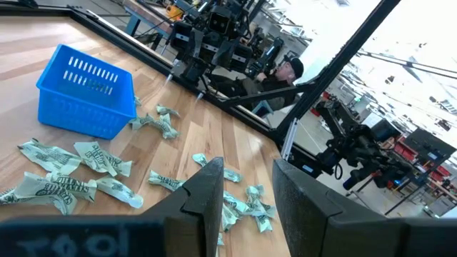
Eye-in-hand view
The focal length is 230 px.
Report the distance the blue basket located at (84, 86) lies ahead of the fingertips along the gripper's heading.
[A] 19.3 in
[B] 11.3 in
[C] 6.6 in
B
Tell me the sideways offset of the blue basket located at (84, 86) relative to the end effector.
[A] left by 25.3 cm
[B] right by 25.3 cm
A
